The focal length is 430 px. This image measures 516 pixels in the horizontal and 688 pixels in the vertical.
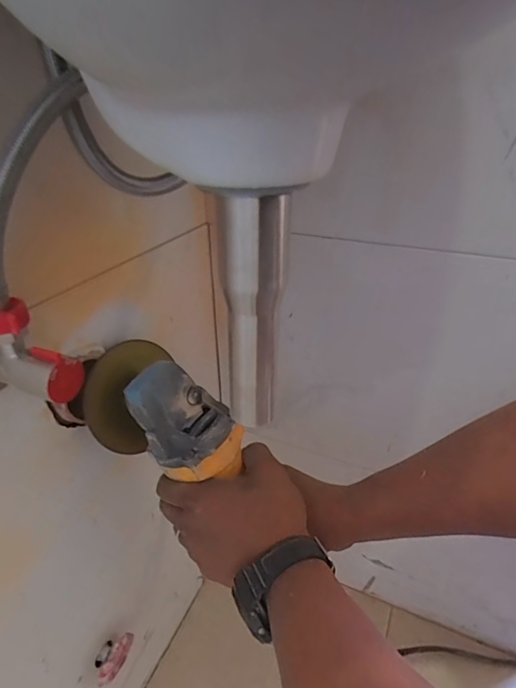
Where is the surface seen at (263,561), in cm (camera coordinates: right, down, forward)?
(0.4, 15.0, 29.6)

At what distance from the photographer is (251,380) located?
26.3 cm

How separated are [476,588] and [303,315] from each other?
448mm

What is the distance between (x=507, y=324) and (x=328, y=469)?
0.297 m

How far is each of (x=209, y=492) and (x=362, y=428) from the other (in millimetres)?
265

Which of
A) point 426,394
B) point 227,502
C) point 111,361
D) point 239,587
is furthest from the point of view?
point 426,394

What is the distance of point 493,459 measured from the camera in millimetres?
311

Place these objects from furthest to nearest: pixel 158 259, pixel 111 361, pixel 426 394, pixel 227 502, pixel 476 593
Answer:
pixel 476 593 → pixel 426 394 → pixel 158 259 → pixel 111 361 → pixel 227 502

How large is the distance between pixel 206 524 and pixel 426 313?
11.89 inches

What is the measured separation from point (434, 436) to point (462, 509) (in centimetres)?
19.4

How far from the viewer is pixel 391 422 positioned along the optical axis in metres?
0.522

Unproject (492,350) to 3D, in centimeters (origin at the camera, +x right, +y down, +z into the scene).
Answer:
(24.1, 0.7, 44.2)

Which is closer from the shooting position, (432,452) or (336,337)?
(432,452)

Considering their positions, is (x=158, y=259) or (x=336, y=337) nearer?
(x=158, y=259)

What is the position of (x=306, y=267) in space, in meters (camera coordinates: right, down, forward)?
(0.054, -0.084, 0.475)

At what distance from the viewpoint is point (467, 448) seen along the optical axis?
0.329 metres

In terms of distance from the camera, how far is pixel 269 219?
0.711ft

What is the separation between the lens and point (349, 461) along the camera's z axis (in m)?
0.576

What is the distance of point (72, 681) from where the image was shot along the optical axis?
0.433m

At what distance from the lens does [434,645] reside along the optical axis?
24.09 inches

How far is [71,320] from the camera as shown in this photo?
341 millimetres

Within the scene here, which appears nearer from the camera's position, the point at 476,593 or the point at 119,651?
the point at 119,651

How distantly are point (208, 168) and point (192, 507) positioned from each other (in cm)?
25.6
